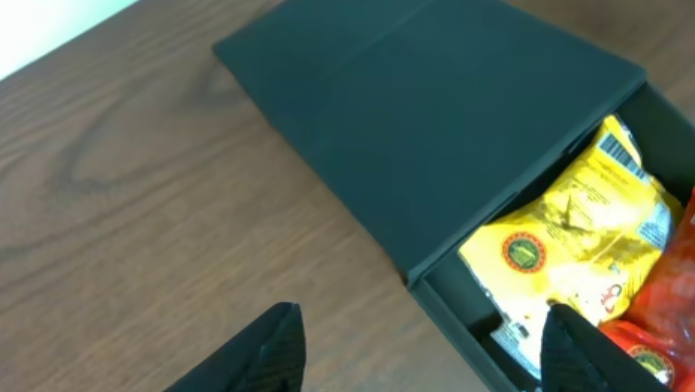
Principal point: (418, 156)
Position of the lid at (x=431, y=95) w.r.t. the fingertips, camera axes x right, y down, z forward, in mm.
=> 9, -76, 246
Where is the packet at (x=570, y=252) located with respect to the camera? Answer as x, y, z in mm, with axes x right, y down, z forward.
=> 94, 60, 303
